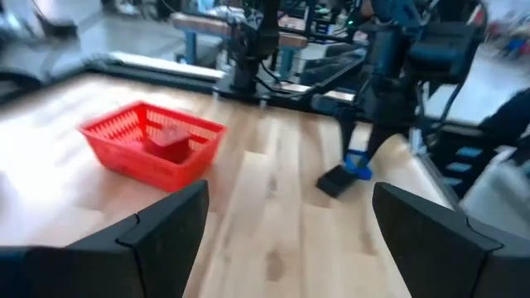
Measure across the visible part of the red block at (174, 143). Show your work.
Actual span ≈ 4.8 cm
Edge pixels: (153, 136), (189, 149)
Apparent span = √((189 − 153)² + (149 − 136)²) = 38 px
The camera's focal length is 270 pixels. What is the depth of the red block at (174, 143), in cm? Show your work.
Distance = focal length × actual span / apparent span = 270 × 4.8 / 38 = 34.1 cm
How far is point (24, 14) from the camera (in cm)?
293.4
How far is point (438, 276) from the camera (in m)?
0.072
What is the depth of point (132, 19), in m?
4.108
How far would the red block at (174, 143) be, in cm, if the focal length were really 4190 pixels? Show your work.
Distance = focal length × actual span / apparent span = 4190 × 4.8 / 38 = 529.3 cm
